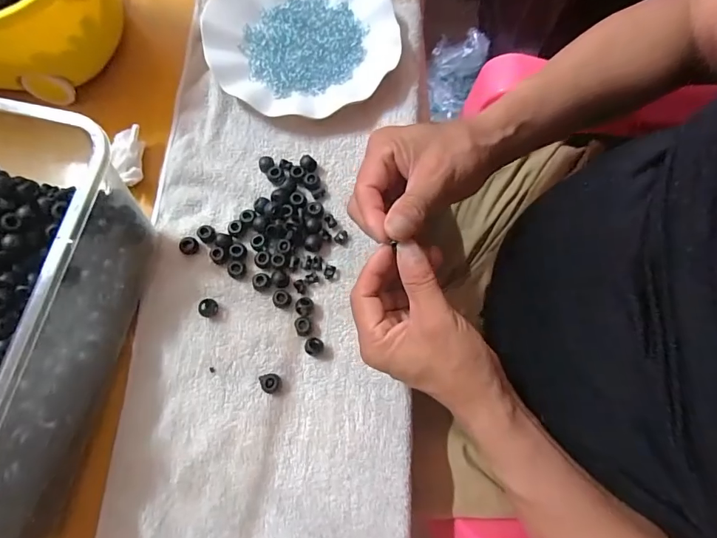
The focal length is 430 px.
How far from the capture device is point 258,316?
1.180 ft

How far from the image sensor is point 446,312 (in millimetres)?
279

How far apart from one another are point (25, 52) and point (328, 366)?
1.176 feet

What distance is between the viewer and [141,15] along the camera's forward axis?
1.528 feet

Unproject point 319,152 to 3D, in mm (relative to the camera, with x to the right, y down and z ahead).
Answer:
(-37, -110, 402)

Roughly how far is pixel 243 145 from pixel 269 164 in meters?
0.034

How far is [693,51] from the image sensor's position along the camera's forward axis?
326 mm

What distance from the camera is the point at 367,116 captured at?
16.40 inches

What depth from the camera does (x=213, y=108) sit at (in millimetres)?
405

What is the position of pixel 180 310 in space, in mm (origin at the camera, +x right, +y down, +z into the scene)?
(-150, 35, 358)

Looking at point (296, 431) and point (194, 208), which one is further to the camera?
point (194, 208)

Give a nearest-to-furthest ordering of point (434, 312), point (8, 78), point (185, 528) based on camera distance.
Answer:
1. point (434, 312)
2. point (185, 528)
3. point (8, 78)

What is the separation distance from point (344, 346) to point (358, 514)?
0.415ft

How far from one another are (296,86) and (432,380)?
30.0cm

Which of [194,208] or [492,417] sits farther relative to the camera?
[194,208]

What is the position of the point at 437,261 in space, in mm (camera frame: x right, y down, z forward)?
(89, -8, 476)

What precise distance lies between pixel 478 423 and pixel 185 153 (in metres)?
0.336

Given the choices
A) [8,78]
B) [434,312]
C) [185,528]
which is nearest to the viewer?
[434,312]

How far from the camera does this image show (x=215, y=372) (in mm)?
348

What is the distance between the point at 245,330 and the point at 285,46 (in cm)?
27.9

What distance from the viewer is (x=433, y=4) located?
1.118 metres

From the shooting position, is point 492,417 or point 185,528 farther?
point 185,528

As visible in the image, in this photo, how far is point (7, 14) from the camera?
313 mm
